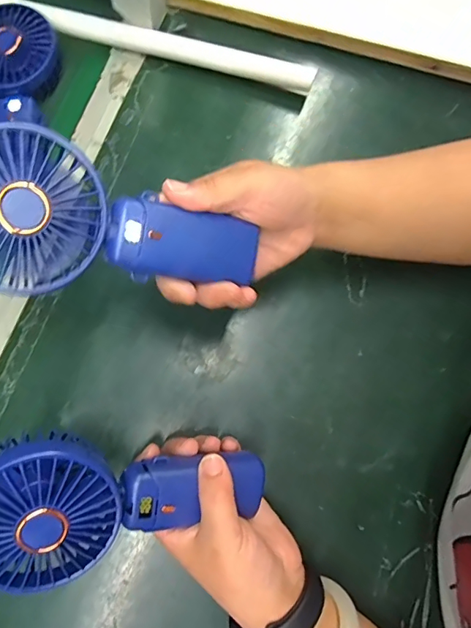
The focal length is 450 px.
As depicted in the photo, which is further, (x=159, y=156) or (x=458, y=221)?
(x=159, y=156)

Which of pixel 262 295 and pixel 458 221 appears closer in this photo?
pixel 458 221

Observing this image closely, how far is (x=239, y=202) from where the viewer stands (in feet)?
0.904

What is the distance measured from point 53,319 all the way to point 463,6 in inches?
18.98

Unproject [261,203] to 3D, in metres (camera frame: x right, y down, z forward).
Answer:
(0.014, -0.068, 0.280)

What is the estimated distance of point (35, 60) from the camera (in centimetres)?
39.5

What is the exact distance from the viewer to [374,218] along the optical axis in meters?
0.327

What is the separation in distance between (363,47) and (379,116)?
6.6 cm

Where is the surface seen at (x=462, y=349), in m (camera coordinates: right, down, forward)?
(0.184, 0.028, 0.407)

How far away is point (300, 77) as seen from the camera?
423 mm

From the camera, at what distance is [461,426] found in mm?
386

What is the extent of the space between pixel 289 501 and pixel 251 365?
0.355 feet

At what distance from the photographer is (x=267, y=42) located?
0.444 metres

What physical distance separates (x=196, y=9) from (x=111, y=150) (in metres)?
0.173

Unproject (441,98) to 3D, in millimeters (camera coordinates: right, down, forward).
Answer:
(189, -205, 457)

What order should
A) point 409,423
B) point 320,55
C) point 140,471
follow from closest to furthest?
1. point 140,471
2. point 409,423
3. point 320,55

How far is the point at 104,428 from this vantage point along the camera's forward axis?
357mm

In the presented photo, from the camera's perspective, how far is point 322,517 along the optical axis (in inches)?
14.23

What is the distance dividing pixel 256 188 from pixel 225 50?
0.223 m

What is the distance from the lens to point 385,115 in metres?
0.451

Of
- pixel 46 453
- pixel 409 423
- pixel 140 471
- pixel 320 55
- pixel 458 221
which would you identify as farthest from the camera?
pixel 320 55

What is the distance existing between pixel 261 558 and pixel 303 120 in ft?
1.216
